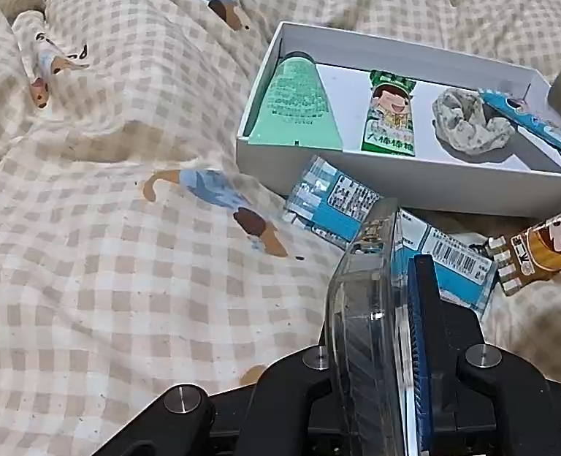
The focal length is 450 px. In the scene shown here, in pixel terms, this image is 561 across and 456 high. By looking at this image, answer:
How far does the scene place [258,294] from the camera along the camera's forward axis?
175 millimetres

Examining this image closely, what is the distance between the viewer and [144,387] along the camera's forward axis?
0.14 m

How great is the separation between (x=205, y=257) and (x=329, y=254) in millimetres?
70

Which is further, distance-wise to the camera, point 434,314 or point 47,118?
point 47,118

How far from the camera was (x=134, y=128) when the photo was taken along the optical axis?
0.736ft

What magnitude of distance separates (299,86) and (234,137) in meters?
0.06

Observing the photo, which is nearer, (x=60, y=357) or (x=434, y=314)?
(x=434, y=314)

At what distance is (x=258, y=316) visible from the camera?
164mm

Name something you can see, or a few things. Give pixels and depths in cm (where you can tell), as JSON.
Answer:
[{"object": "scrunchie", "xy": [472, 123], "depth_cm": 33.4}, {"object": "green tube", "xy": [294, 112], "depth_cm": 27.9}, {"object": "white box", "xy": [391, 177], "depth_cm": 26.2}, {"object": "green snack packet", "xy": [389, 123], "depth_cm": 33.1}, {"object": "clear phone case", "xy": [373, 386]}, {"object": "blue-and-white packet", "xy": [348, 203], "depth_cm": 24.9}]

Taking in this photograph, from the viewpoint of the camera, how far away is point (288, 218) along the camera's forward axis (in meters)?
0.25

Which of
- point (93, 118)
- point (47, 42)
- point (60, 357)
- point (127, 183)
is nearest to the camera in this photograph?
point (60, 357)

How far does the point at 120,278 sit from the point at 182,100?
0.420 feet

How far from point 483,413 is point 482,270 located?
20.5 cm

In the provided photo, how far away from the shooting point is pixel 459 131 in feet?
1.05

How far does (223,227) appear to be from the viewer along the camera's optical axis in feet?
0.64

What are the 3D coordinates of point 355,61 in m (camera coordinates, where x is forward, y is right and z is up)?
(0.408, 0.069, 0.160)

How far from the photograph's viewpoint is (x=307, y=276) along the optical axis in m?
0.20

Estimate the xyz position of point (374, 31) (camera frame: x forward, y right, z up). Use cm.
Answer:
(41.3, 8.9, 19.7)
